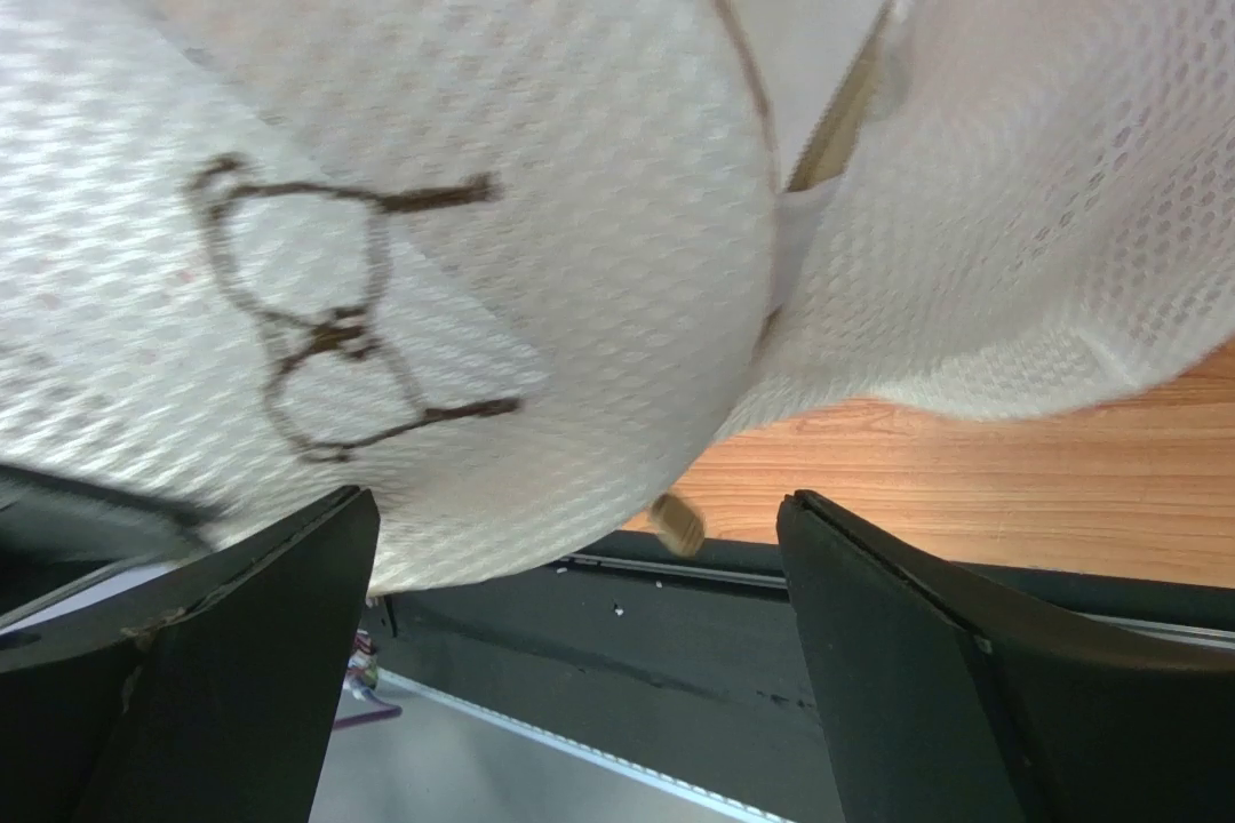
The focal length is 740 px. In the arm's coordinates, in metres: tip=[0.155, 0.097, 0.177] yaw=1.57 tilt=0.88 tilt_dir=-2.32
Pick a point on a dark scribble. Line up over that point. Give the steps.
Dark scribble: pixel (339, 329)
Where the gripper would land: (572, 493)
Error right in the image ≈ -0.002 m
Error up in the image ≈ 0.042 m
Image right, in the arm's axes = (cos(yaw), sin(yaw)) = (cos(1.57), sin(1.57)) = (0.001, 1.000)
Image up, in the arm's axes = (-sin(yaw), cos(yaw)) = (-1.000, 0.001)
Move = error right * image right + error up * image up = -0.002 * (0.001, 1.000) + 0.042 * (-1.000, 0.001) = (-0.042, -0.002) m
Goal = tip + move = (0.155, 0.097) + (-0.042, -0.002) = (0.113, 0.095) m
Distance to move = sqrt((-0.042)^2 + (-0.002)^2) = 0.042 m
Lined up before moving (within 0.02 m)? 0.042 >= 0.02, so no
